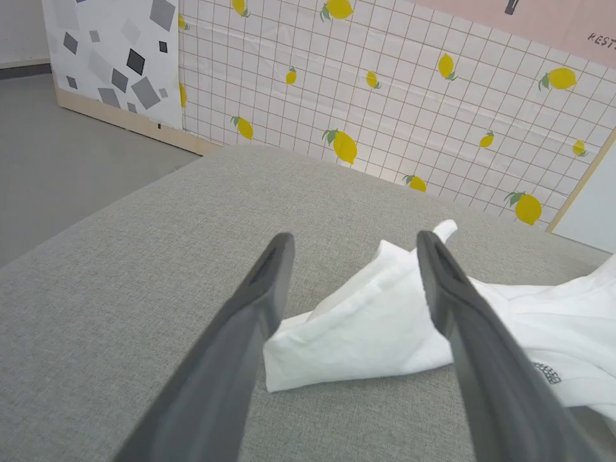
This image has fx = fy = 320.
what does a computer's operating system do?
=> it manages the hardware and lets other programs run on it.
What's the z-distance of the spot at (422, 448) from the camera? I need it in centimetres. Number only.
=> 17.3
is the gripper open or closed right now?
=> it's open, with a clear gap between the two fingers.
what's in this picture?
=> two dark gripper fingers reach toward crumpled white fabric on a grey surface, with a low partition printed with lemons and a grid behind it.
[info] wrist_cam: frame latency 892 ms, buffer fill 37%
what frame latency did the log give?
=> 892 ms
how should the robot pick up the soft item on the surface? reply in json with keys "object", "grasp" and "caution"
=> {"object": "white fabric", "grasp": "pinch a raised fold between the fingers and lift slowly", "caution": "don't press hard into the surface or drag the fabric"}
